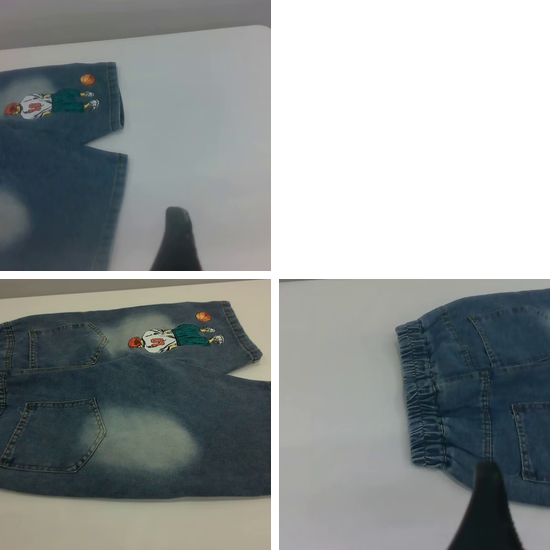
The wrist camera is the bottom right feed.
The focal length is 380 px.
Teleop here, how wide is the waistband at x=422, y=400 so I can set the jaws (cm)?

4.3 cm

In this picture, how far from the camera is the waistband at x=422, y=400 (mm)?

518 mm

